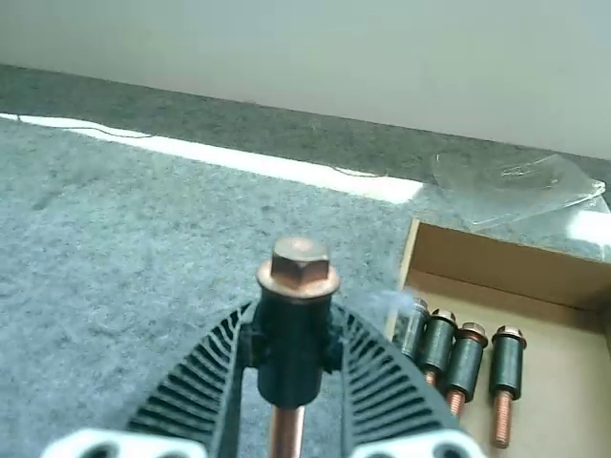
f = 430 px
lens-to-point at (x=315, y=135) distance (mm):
471
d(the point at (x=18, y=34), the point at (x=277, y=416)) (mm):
623
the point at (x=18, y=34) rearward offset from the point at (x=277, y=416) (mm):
412
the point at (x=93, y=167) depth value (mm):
411
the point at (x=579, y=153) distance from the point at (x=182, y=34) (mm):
452
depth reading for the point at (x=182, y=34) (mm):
483
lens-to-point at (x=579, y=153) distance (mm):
462
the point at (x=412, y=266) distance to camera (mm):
329
